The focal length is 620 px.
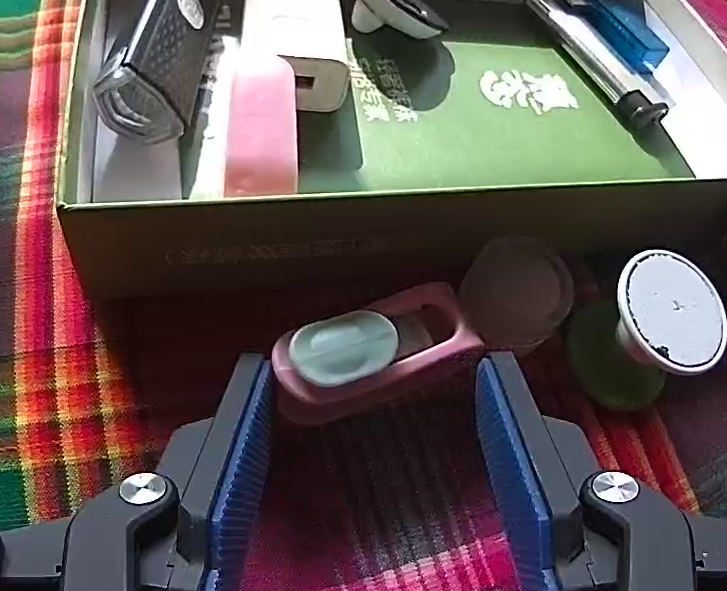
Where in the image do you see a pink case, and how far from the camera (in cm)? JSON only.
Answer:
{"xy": [379, 352], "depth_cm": 12.6}

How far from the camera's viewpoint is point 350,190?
6.78 inches

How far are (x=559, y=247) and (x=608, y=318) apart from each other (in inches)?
0.97

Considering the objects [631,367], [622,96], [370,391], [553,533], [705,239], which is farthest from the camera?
[622,96]

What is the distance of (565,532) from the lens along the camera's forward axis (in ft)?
0.250

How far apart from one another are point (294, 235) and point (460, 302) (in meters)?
0.041

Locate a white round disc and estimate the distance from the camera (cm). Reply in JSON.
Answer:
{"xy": [671, 312], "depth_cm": 13.6}

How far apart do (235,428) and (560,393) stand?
0.092 metres

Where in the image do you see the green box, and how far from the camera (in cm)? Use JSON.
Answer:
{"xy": [374, 241], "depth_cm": 14.2}

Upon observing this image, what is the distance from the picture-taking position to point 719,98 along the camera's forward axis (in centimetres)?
21.8

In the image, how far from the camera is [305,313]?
15.2cm

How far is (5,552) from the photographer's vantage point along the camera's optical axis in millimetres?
70

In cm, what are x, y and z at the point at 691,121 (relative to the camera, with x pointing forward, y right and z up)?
(23.0, 14.1, 7.1)

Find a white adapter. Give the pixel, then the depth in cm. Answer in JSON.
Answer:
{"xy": [295, 46], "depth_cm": 16.9}

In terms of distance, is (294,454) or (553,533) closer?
(553,533)

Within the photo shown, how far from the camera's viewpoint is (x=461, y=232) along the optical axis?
0.148 metres

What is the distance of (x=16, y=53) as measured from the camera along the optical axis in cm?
17.5

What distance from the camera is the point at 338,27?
0.181 meters

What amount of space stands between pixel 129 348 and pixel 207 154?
6.2 cm

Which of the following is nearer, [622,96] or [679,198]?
[679,198]

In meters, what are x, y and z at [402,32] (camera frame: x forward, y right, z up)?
(0.198, 0.013, 0.090)
